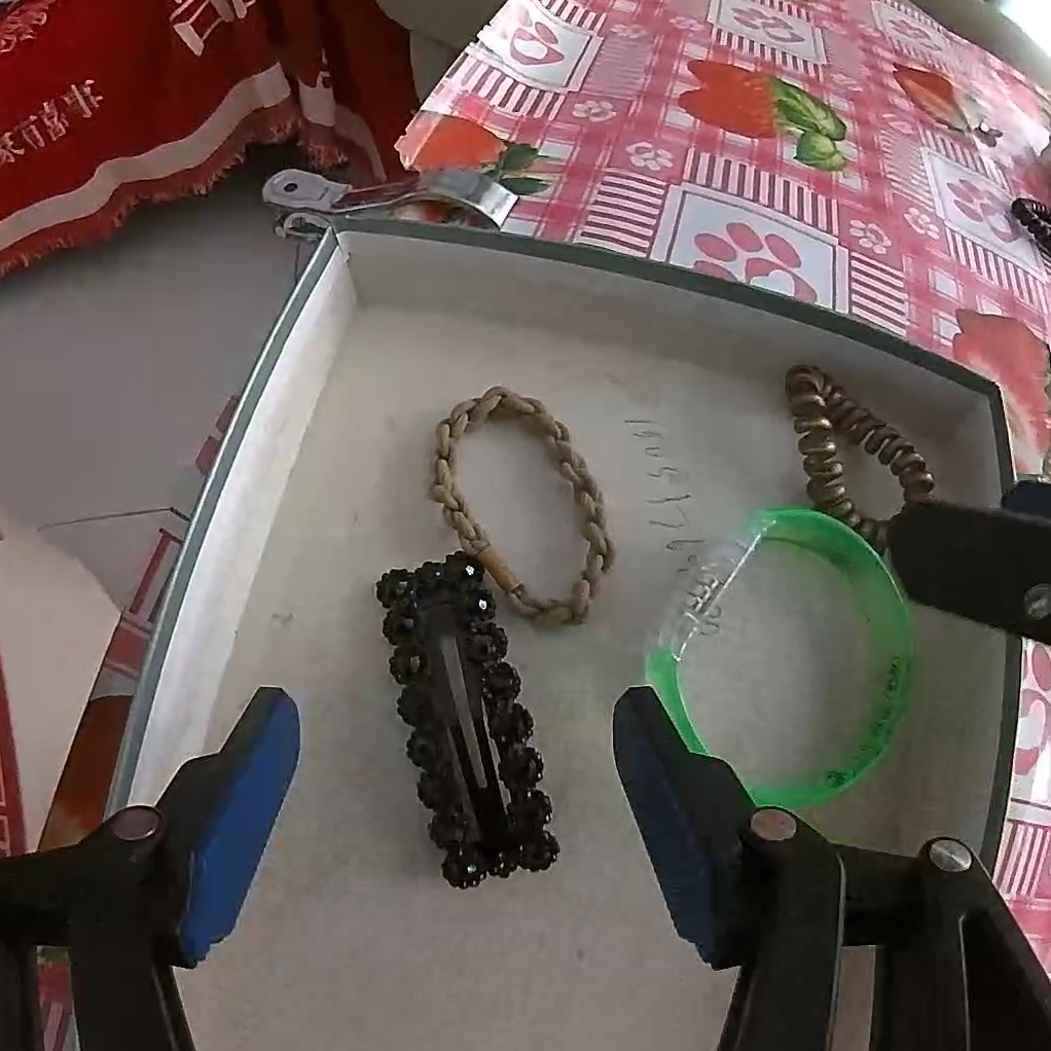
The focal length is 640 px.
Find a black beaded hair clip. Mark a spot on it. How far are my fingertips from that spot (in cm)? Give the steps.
Where the fingertips would meet: pixel (454, 701), depth ≈ 13.1 cm
Black beaded hair clip: pixel (457, 702), depth ≈ 14.3 cm
Ahead = object depth - fingertip depth = 14.3 - 13.1 = 1.2 cm
Right of the fingertips ≈ 0.1 cm
Down from the fingertips ≈ 0.4 cm
Total distance = √(ahead² + right² + down²) = √(1.2² + 0.1² + 0.4²) = 1.3 cm
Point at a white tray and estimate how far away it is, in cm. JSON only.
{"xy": [376, 1013], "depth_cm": 12.6}
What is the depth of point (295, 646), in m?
0.159
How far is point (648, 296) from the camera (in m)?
0.161
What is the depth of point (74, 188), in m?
0.745
